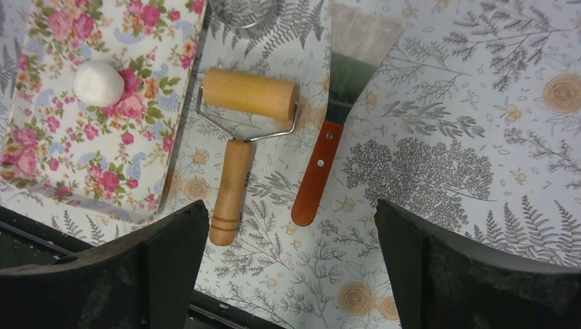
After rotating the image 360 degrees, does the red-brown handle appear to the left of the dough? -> no
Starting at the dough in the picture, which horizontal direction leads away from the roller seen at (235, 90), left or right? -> left
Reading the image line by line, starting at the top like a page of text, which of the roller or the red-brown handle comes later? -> the red-brown handle
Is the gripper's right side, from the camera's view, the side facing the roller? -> no
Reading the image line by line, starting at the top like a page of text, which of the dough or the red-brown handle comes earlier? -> the dough
